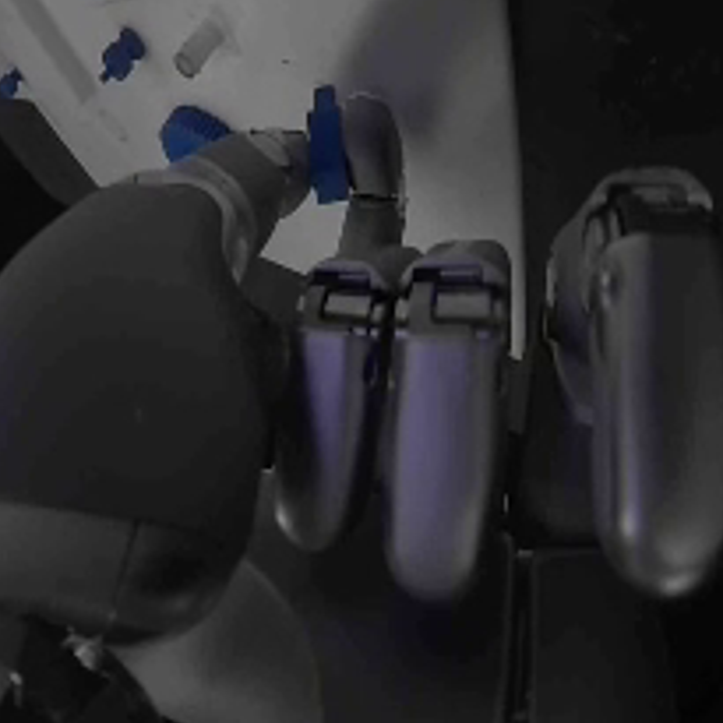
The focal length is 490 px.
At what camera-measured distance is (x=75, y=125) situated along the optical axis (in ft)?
0.966

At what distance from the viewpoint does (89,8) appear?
165 millimetres

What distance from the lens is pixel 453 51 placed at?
110 millimetres

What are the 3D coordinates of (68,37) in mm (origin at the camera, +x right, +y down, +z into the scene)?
(-152, -131, 193)

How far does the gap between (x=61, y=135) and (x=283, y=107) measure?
0.294 metres

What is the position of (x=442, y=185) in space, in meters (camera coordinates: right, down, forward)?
(0.028, -0.045, 0.155)

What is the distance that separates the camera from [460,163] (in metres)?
0.142

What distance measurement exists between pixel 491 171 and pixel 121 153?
0.262 meters

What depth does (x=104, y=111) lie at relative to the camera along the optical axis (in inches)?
9.75

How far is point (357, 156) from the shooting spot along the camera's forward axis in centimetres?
13.1

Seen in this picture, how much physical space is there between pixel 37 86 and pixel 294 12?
230 mm

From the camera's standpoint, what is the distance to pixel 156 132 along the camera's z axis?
0.769 ft

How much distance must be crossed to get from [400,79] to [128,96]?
0.168 m

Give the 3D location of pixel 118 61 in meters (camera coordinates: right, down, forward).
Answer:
(-0.101, -0.098, 0.165)

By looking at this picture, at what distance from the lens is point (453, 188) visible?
153 millimetres

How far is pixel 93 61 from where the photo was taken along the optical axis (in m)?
0.204
